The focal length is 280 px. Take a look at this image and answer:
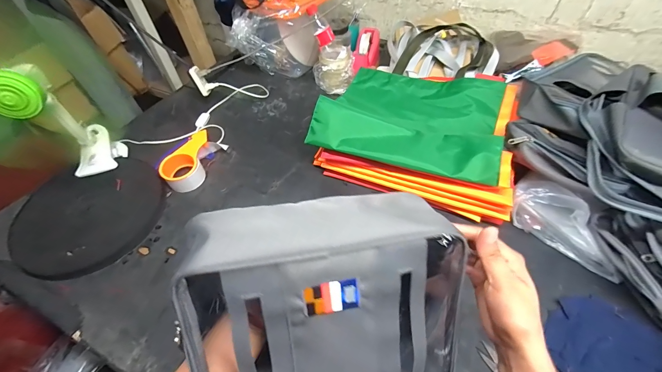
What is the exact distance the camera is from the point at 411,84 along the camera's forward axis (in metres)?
0.745

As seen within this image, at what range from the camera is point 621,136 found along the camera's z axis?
1.427 feet

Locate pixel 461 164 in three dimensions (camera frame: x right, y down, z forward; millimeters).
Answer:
(240, -40, 512)

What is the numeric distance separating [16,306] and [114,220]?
469 millimetres

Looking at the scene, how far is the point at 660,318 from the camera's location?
406 mm

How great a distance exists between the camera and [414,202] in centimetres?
30.1

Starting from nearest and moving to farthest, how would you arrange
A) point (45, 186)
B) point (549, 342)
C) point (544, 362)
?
point (544, 362), point (549, 342), point (45, 186)

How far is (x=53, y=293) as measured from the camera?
1.626ft

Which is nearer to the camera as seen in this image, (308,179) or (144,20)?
(308,179)

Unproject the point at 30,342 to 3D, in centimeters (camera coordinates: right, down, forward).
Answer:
(-83.3, 43.4, 77.2)

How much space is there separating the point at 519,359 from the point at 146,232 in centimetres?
64.1

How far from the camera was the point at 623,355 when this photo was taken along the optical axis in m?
0.397

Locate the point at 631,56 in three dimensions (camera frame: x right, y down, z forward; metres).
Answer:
(0.895, -0.385, 0.830)

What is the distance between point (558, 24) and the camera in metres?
0.862

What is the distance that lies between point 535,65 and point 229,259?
2.854 ft

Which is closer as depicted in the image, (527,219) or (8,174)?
(527,219)

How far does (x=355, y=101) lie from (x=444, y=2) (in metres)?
0.568

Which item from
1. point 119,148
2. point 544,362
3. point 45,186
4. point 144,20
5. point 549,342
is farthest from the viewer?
point 144,20

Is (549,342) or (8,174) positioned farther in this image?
(8,174)

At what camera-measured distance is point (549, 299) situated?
1.502 ft

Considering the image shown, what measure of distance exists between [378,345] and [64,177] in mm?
758

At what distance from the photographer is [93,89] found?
960mm

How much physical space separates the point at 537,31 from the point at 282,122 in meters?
0.867
